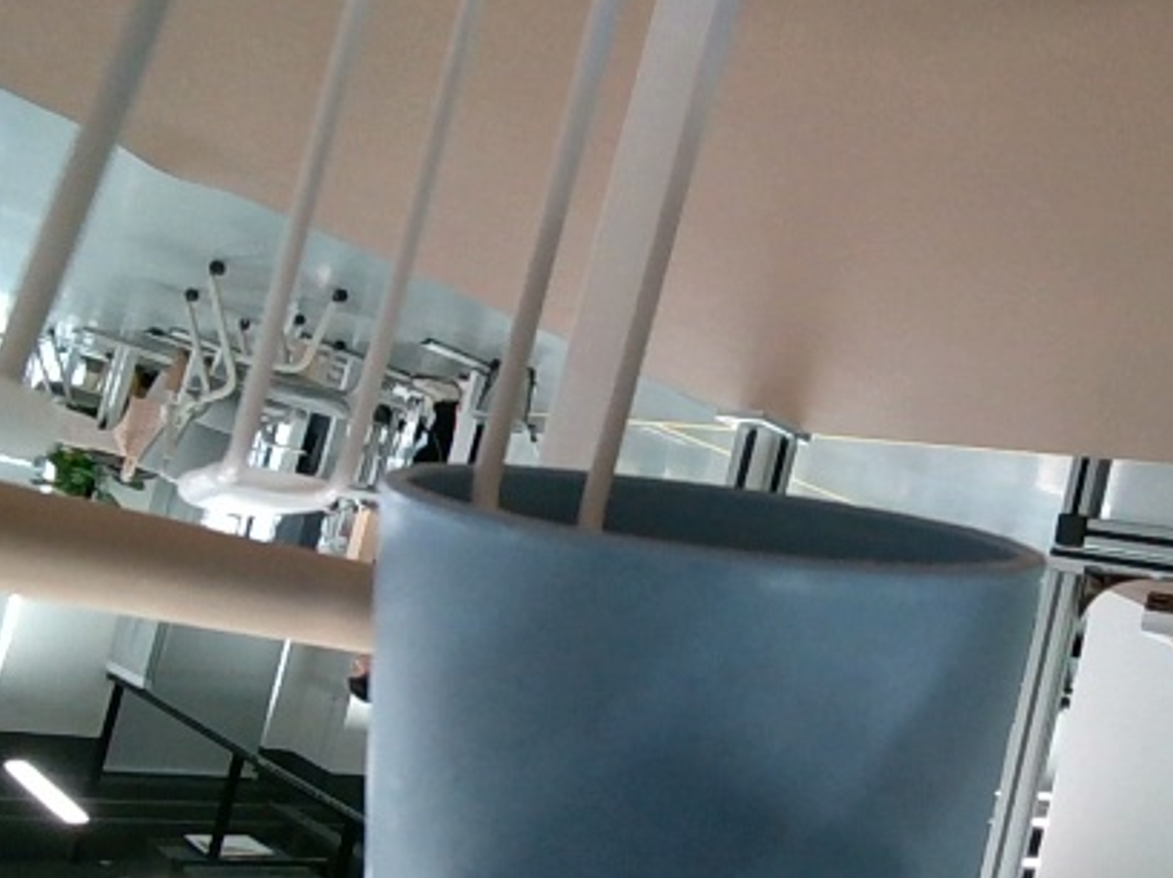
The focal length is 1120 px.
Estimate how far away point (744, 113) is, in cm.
34.9
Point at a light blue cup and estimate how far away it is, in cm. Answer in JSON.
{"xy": [686, 744], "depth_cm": 9.4}
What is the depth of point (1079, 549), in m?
1.351
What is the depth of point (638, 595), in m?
0.091
